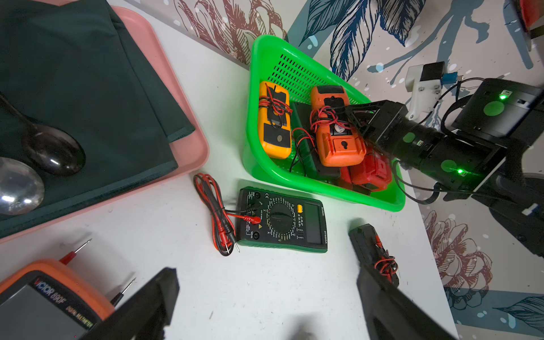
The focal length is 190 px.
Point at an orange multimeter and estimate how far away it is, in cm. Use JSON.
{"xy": [339, 140], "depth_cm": 34.3}
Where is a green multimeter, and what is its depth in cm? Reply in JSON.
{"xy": [291, 227], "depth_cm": 30.4}
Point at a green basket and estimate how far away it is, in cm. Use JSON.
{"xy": [280, 65], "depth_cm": 37.4}
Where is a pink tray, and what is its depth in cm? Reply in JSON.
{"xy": [189, 148], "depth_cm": 28.5}
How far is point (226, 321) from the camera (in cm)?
23.5
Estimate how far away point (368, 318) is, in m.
0.087
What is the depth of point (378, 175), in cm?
38.1
